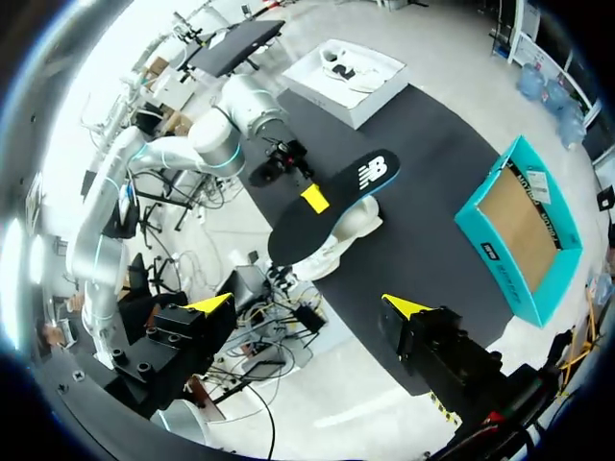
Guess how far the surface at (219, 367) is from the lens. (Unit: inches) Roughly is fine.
60 inches
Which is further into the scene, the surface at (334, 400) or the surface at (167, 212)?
the surface at (167, 212)
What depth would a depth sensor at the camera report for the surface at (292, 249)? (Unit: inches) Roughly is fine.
13 inches
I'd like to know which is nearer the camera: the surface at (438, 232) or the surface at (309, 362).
the surface at (438, 232)
